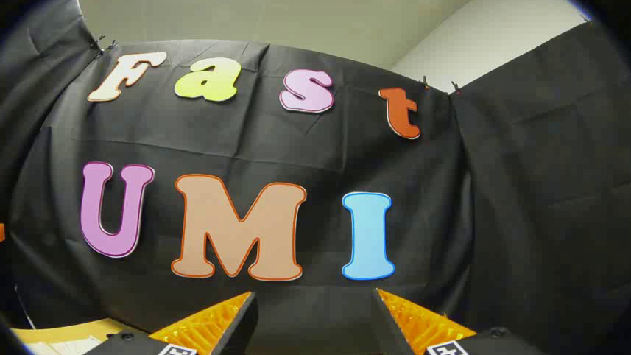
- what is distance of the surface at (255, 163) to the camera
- About 70.6 centimetres
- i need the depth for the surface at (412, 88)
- About 112.8 centimetres
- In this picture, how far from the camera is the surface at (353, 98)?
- About 95.0 centimetres
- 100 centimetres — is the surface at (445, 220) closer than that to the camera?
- Yes
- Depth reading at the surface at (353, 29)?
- About 171.4 centimetres
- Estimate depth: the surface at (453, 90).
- About 125.7 centimetres
